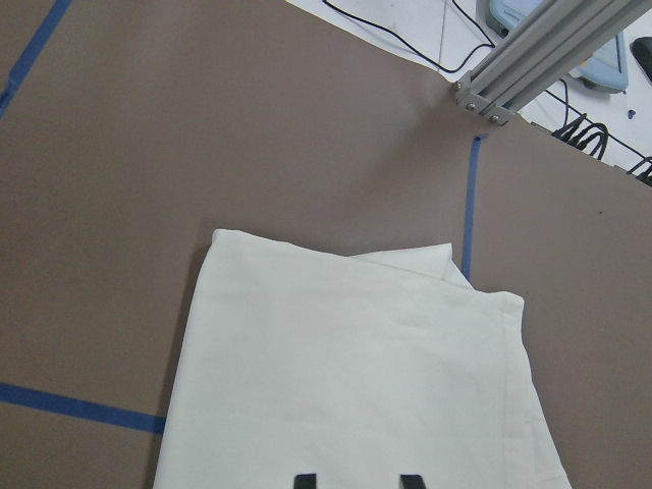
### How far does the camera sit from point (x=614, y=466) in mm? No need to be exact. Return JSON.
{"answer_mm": 441}

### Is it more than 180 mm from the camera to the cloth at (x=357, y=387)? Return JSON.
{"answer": true}

